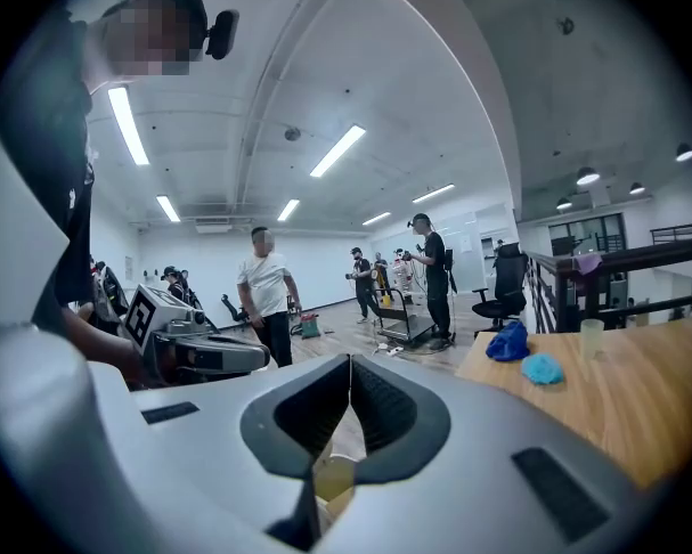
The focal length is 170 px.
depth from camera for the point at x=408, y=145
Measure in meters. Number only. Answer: 3.148
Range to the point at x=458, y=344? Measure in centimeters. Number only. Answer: 191.1
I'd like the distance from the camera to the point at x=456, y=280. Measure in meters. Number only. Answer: 4.713
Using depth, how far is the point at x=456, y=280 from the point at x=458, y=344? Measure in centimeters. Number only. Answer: 348.0
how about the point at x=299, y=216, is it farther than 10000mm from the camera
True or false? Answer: false
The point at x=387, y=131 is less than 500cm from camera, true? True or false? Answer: true
